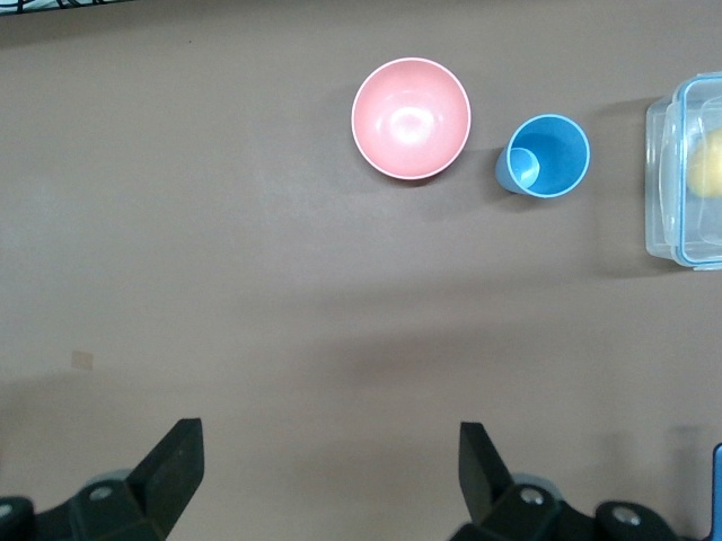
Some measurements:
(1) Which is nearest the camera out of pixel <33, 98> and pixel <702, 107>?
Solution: Pixel <702, 107>
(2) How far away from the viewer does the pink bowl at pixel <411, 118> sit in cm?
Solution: Roughly 53.4 cm
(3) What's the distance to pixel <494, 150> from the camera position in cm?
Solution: Roughly 54.5 cm
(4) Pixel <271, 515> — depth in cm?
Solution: Roughly 60.7 cm
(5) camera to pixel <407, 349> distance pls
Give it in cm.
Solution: Roughly 57.4 cm
